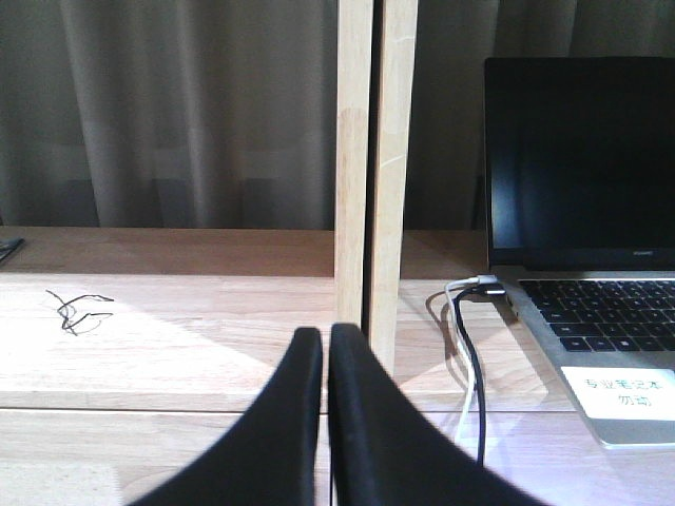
How far apart, point to point, are the surface at column 598, row 106 and the surface at column 658, row 435? In millimetres, please. Roughly is fine. Tell me briefly. That's roughly 343 millimeters.
what is distance of the surface at column 263, row 405 to the camera
In millimetres, please. Roughly is fine. Tell me briefly. The surface at column 263, row 405 sits about 84 millimeters away.
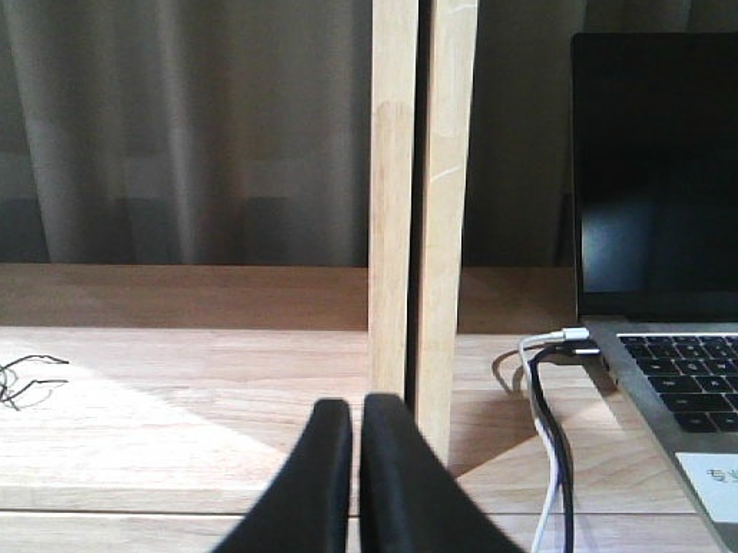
How far apart, point to point, are the surface at column 294, row 310 and the surface at column 525, row 270? In millimetres, please. Roughly is fine. Tell me briefly. That's roughly 227 millimeters.
what is distance of the surface at column 525, row 270 to the camera
In millimetres, please. Roughly is fine. Tell me briefly. The surface at column 525, row 270 sits about 666 millimeters away.
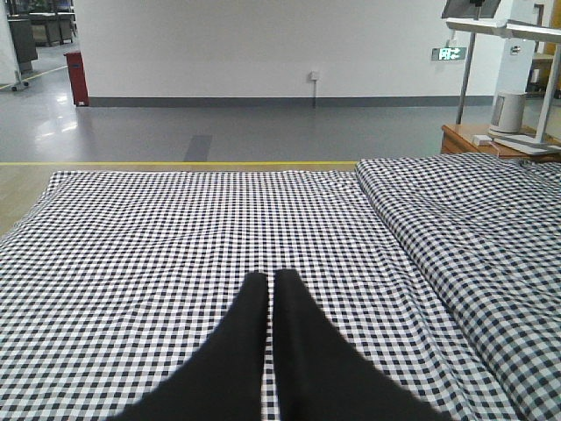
How far apart, point to point, are the surface at column 365, row 213 and the surface at column 13, row 171? In millimetres, please. Roughly is fine. Tell me briefly. That's roughly 2657 millimeters.
what is distance of the surface at column 13, row 171 to the camera
In millimetres, please. Roughly is fine. Tell me briefly. The surface at column 13, row 171 sits about 2954 millimeters away.
